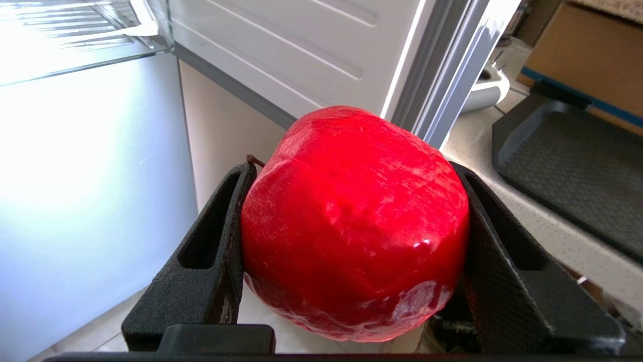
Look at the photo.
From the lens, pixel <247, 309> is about 41 inches away.
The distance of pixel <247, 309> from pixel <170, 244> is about 12 inches.
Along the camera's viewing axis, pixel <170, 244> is 39 inches out.
